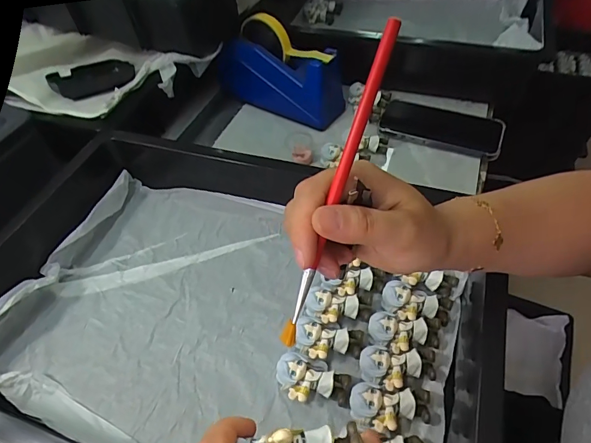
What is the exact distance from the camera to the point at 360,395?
32.8cm

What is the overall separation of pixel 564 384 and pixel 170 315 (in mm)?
994

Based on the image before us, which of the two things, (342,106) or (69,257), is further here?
(342,106)

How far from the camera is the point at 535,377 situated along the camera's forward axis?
1.035m

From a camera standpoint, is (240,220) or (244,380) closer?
(244,380)

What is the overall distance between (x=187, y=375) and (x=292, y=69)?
409 millimetres

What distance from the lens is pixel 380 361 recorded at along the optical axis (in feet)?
1.134

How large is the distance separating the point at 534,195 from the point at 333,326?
200 millimetres

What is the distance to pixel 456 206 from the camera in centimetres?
26.9

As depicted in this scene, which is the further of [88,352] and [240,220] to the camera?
[240,220]

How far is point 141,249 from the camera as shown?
0.468 meters

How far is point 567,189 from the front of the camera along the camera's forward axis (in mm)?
311

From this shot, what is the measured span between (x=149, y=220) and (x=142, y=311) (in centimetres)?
12.0

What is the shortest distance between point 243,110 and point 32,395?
0.459m

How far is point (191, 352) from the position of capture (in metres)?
0.388

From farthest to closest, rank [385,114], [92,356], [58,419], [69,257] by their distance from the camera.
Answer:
[385,114], [69,257], [92,356], [58,419]

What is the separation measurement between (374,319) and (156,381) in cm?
20.6

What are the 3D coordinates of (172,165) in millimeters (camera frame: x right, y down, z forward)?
(-139, -64, 465)

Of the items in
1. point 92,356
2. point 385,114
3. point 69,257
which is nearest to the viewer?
point 92,356

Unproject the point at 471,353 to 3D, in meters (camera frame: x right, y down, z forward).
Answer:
(0.159, 0.120, 0.371)

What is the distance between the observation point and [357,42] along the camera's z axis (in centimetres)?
59.4

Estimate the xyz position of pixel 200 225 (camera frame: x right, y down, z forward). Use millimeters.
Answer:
(-113, 5, 486)

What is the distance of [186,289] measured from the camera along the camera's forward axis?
0.432 meters
